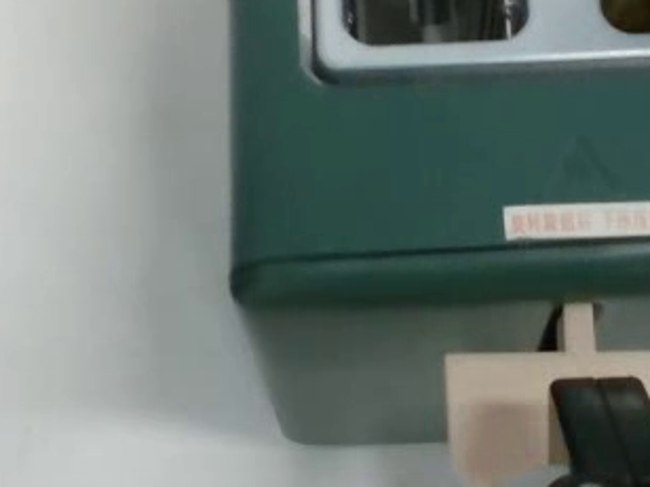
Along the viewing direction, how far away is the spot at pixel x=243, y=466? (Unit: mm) 368 mm.
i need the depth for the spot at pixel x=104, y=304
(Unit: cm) 38.6 cm.
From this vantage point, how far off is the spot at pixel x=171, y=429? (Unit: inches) 14.7 in.
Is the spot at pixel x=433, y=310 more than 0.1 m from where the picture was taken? Yes.
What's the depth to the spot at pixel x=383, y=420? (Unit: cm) 32.9 cm.
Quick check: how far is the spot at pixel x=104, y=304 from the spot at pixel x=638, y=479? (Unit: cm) 25.3 cm.
